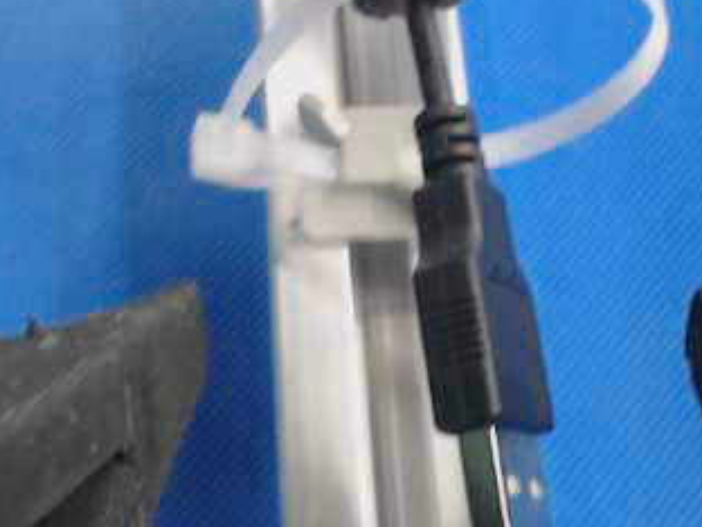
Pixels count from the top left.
The camera is separated from the surface at <433, 124> by 6 inches.
Along the camera's viewing axis, the surface at <367, 244> is 7 inches out.
In camera coordinates, the surface at <462, 316> has a depth of 6 inches.
The 3D distance between the surface at <446, 147> and the surface at <163, 447> comes to 2 inches.
Out of the surface at <185, 453> and the surface at <446, 147>, the one further from the camera is the surface at <185, 453>.
The z-distance from the camera to the surface at <163, 447> is 6 inches.
From the look of it, the surface at <331, 316> is 7 inches from the camera.
